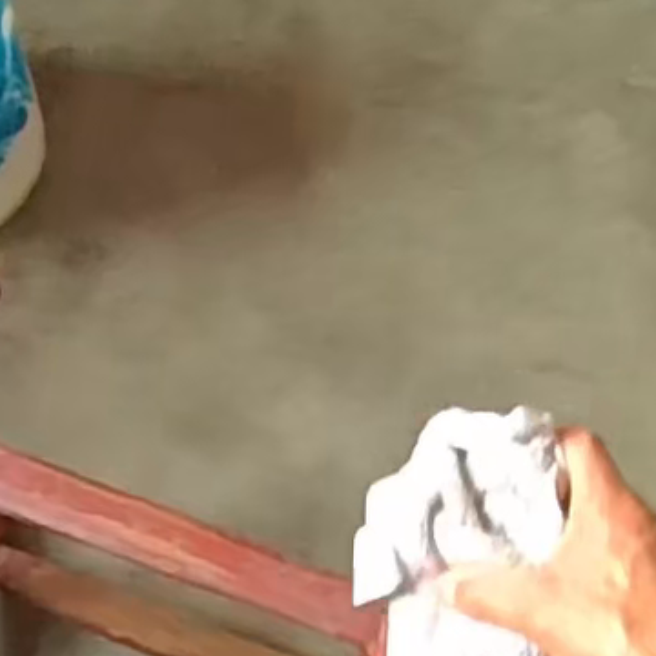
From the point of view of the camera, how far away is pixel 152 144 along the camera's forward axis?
1.05 m

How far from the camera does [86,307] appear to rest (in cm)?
100.5

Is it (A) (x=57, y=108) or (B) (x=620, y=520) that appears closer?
(B) (x=620, y=520)

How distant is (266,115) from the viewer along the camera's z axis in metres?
1.06

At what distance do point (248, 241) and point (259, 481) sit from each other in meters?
0.26

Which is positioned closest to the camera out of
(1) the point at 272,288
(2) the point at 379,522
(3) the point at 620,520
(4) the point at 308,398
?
(3) the point at 620,520

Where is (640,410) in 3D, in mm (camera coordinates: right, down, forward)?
(263, 70, 928)

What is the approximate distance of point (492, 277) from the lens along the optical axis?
1.00 meters

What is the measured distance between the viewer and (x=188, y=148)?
3.442 feet

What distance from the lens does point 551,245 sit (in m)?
1.00

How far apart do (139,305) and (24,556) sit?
280mm

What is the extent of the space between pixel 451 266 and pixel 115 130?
35.6cm

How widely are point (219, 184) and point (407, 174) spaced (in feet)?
0.60

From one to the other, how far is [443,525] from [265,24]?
0.75 metres

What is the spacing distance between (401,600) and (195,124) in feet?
2.15

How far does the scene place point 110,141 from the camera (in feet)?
3.42

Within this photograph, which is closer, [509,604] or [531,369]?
[509,604]

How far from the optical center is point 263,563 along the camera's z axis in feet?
1.83

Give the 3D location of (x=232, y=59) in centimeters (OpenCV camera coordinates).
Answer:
(-9.9, -27.7, 109.0)

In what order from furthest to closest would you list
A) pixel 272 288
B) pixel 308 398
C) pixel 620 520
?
pixel 272 288, pixel 308 398, pixel 620 520

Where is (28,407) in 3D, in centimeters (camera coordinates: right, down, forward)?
(-27.4, 7.2, 96.3)

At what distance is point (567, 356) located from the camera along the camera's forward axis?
3.099 feet

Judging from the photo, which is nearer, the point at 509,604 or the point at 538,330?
the point at 509,604
